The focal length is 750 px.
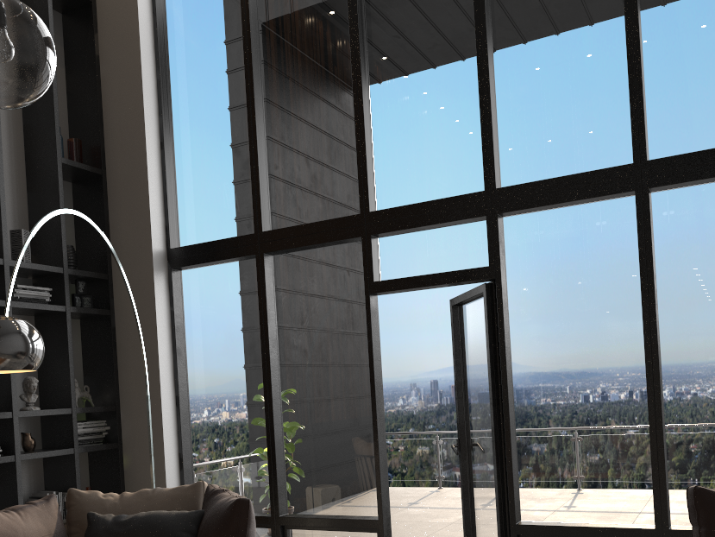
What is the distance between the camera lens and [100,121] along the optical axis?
609cm

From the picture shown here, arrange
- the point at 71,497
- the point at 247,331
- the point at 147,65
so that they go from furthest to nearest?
the point at 147,65 > the point at 247,331 > the point at 71,497

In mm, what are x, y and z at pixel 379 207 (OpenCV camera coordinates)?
(149, -400, 5241)

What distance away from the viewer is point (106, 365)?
19.0 feet

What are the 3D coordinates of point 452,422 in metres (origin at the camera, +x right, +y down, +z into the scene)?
(2.90, 4.67, 22.70)

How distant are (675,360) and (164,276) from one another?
365 cm

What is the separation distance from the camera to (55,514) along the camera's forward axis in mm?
3706

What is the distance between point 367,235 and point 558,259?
49.1 inches

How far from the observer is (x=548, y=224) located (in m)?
4.72

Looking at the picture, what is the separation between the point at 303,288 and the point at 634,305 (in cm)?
222

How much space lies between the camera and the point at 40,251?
18.4 ft

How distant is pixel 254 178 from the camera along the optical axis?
18.4 ft

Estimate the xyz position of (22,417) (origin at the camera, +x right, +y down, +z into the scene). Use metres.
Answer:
(-2.44, 1.07, 5.33)

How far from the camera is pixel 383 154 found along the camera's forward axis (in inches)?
208

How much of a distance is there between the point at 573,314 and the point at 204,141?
3.09 m

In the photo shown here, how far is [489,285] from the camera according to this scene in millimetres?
4811

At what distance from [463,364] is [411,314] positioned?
18.2 metres

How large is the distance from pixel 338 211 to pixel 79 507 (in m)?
2.63

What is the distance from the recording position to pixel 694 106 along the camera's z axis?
14.6ft

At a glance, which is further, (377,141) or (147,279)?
(147,279)

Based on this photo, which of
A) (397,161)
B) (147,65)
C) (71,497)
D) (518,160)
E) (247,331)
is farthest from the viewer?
(147,65)

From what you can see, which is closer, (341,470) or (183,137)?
(341,470)

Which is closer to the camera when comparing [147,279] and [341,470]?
[341,470]
